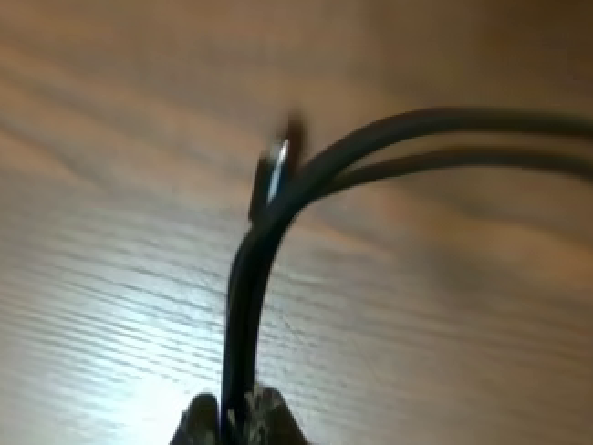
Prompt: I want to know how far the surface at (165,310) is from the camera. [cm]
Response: ~20.5 cm

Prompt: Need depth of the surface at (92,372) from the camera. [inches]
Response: ~8.3 in

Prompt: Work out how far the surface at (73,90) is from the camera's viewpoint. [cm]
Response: ~19.3 cm

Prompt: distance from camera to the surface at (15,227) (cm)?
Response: ~20.3 cm

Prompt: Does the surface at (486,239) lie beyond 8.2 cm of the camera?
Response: yes

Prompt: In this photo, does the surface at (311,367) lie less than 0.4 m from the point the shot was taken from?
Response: yes

